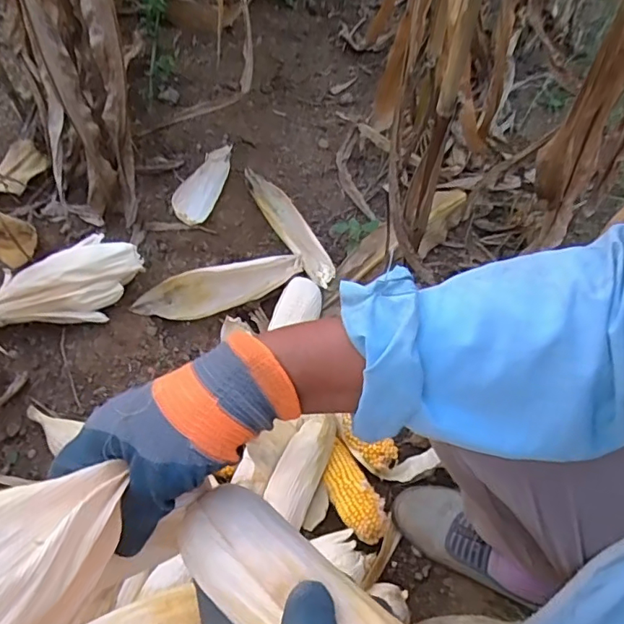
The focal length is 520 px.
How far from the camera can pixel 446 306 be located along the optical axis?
0.945ft

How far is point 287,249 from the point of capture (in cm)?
92.3

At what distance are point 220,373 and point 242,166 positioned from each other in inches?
30.71

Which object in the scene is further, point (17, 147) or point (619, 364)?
point (17, 147)

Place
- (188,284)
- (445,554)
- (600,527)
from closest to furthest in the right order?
(600,527) → (445,554) → (188,284)

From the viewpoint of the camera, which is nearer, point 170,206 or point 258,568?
point 258,568

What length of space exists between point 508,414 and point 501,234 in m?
0.677

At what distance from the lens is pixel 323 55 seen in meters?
1.200

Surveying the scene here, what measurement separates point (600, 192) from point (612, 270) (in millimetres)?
579

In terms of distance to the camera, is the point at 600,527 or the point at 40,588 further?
the point at 600,527

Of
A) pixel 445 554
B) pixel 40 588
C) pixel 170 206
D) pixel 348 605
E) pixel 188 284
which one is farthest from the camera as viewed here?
pixel 170 206

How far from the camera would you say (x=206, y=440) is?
0.842ft

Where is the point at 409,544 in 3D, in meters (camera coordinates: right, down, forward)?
(0.125, 0.302, 0.663)

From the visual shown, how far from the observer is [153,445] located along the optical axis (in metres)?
0.254

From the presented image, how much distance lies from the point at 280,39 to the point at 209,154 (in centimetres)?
40.5

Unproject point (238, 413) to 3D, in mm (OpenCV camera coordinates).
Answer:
(-38, 52, 264)

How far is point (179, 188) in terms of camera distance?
0.896 metres

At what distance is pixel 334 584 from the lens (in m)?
0.280

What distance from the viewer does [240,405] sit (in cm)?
26.3

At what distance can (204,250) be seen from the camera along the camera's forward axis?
89.1 cm

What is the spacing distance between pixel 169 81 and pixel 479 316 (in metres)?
0.960

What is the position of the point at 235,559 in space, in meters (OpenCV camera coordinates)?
(-0.043, 0.138, 0.281)

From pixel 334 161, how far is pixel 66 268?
1.822 ft
